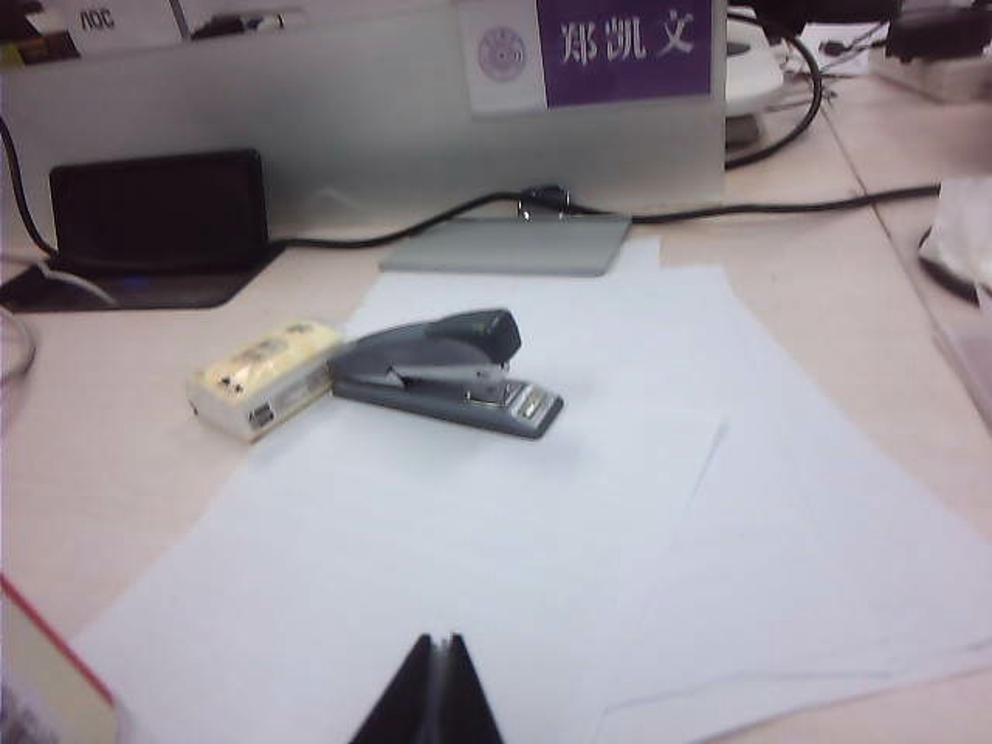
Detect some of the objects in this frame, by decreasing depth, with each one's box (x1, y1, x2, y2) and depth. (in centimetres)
white paper sheet: [800, 23, 888, 76], 93.8 cm
black cable: [820, 22, 888, 57], 88.7 cm
black electronic device: [885, 3, 992, 64], 67.4 cm
black electronic device: [0, 150, 277, 312], 63.3 cm
black cable: [270, 191, 612, 250], 58.4 cm
gray metal plate: [380, 217, 629, 276], 53.1 cm
black cable: [632, 184, 939, 225], 51.5 cm
purple name card: [536, 0, 713, 108], 50.8 cm
black cable: [918, 228, 980, 305], 40.4 cm
gray stapler: [330, 310, 563, 439], 35.9 cm
white paper sheet: [78, 274, 719, 744], 31.6 cm
white paper sheet: [597, 287, 992, 744], 26.5 cm

